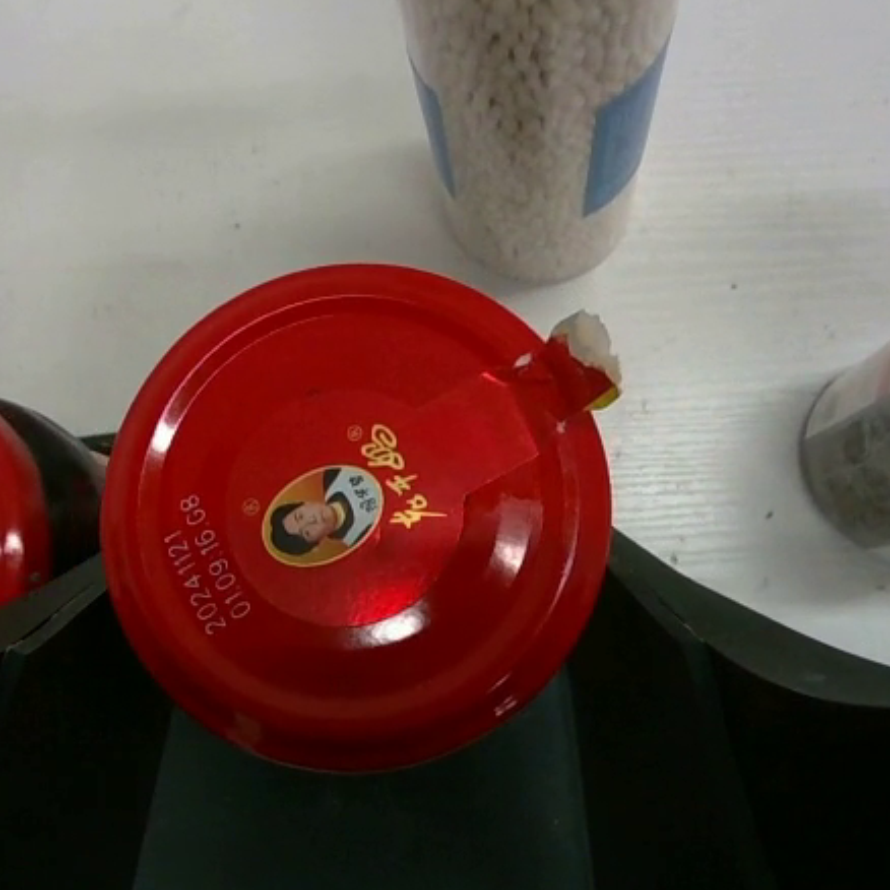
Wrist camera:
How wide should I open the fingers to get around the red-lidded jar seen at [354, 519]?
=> About 6.0 cm, judging by the image.
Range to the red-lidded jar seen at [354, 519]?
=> Estimated at 9.8 cm.
